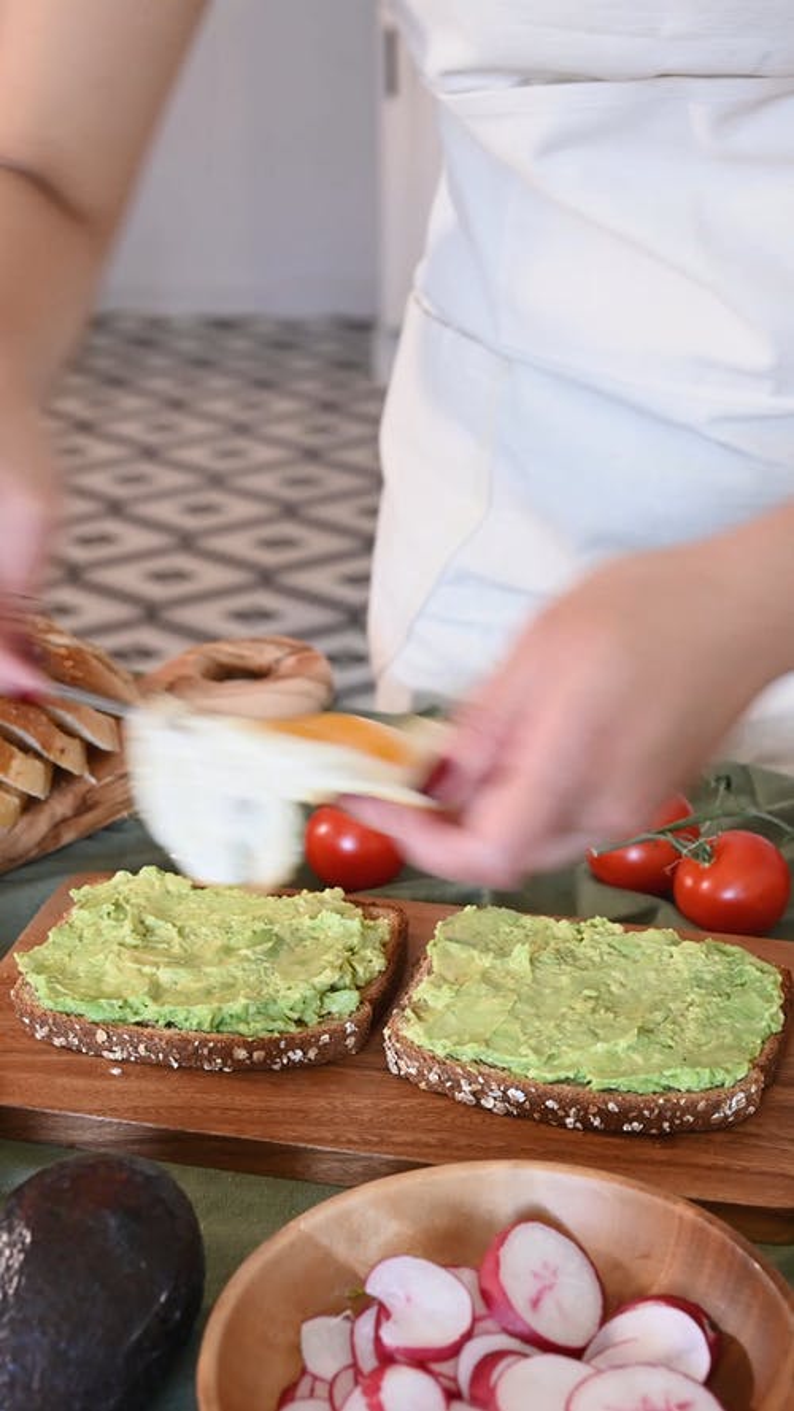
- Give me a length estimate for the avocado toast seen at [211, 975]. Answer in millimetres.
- 128mm
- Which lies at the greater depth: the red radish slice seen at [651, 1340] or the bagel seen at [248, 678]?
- the bagel
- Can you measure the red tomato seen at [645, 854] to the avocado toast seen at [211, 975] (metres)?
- 0.181m
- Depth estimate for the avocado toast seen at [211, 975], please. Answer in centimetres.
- 90.5cm
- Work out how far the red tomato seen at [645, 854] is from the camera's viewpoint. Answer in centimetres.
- 99.3cm
